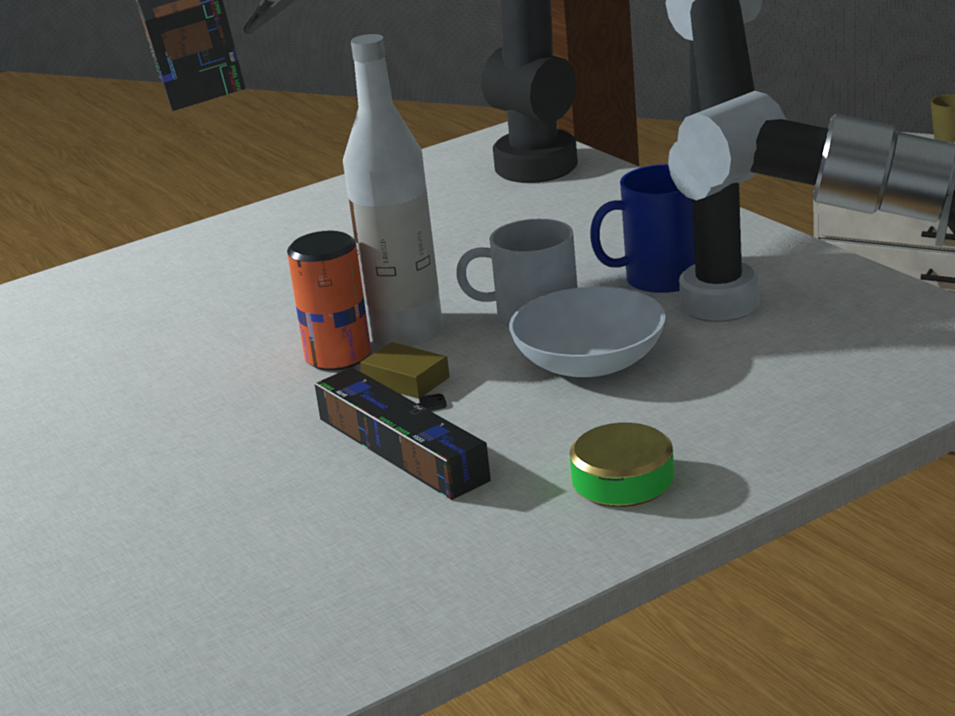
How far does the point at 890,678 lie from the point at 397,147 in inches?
53.67

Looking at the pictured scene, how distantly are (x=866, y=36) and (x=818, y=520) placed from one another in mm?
1877

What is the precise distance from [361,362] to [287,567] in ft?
1.002

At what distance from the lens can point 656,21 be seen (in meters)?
4.686

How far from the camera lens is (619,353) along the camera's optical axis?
156.0cm

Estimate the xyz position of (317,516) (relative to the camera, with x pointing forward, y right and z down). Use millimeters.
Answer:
(1440, -133, 132)

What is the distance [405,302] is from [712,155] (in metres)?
0.439

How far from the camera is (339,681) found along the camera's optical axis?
124.0 cm

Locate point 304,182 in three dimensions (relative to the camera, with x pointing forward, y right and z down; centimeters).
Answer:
(465.6, -46.5, -47.1)

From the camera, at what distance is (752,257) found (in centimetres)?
180.8

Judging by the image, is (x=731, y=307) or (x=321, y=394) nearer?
(x=321, y=394)

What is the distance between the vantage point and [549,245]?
1.748 m

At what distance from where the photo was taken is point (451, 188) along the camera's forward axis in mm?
2063

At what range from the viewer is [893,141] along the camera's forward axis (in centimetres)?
131.3

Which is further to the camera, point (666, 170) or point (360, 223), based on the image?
point (666, 170)

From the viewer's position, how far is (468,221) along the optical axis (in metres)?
1.969

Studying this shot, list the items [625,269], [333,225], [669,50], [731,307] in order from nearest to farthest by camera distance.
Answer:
[731,307] → [625,269] → [333,225] → [669,50]

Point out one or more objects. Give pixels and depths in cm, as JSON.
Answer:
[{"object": "can", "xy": [329, 300], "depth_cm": 163.5}, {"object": "bowl", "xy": [587, 329], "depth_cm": 167.6}]
